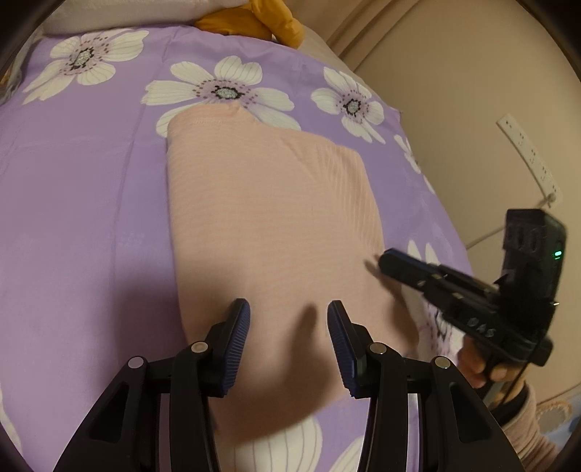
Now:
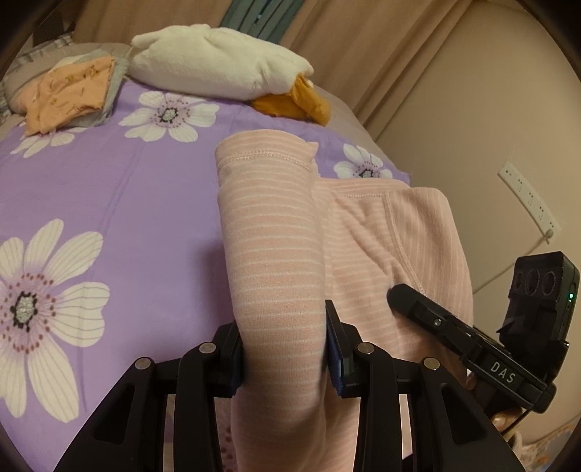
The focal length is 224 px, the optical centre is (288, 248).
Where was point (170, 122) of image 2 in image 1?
[82, 66]
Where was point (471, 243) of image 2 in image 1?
[467, 192]
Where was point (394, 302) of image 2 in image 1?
moved
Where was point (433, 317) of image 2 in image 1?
moved
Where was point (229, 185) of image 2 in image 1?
moved
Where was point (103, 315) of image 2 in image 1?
out of view
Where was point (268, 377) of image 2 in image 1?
moved
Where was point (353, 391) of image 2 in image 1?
on the gripper
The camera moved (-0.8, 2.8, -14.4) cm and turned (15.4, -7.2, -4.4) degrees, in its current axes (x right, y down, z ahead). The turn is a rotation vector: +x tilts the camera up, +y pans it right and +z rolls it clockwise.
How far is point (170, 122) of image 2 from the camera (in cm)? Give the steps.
Match in image 1: (82, 66)
Lens distortion: too large to triangulate
Depth ≈ 37.2 cm
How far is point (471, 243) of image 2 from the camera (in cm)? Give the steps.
Match in image 1: (467, 192)
Lens distortion: too large to triangulate
Depth ≈ 72.8 cm
